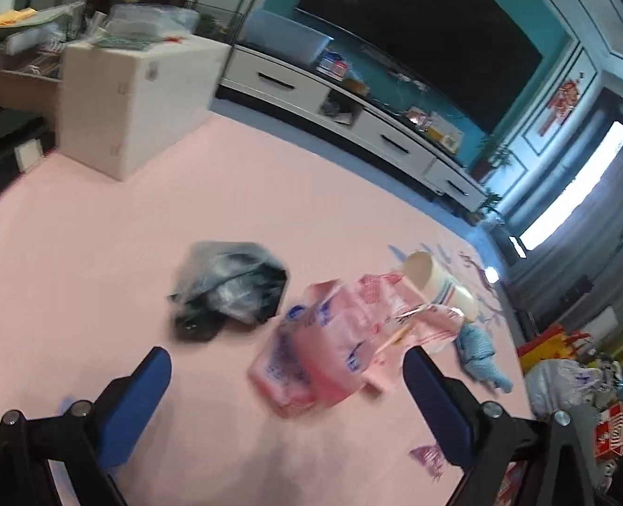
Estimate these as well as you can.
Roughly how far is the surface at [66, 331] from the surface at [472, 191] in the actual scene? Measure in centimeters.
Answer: 254.1 cm
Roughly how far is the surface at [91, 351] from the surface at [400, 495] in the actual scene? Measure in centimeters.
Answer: 23.7 cm
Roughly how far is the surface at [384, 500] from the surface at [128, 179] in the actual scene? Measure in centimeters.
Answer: 34.5 cm
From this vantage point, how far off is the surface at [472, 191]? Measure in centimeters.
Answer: 209.8 cm
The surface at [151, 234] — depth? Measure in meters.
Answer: 0.201 m
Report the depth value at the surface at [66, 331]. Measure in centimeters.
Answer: 12.2 cm
